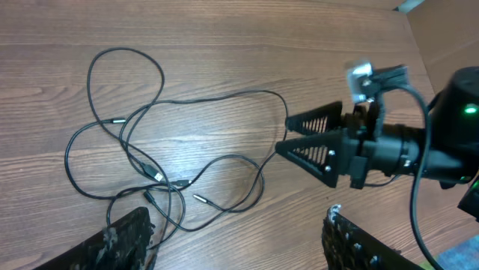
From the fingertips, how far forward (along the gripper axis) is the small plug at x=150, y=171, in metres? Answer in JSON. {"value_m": 0.321}
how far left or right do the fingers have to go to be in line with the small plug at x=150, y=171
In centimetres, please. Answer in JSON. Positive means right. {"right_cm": -17.3}
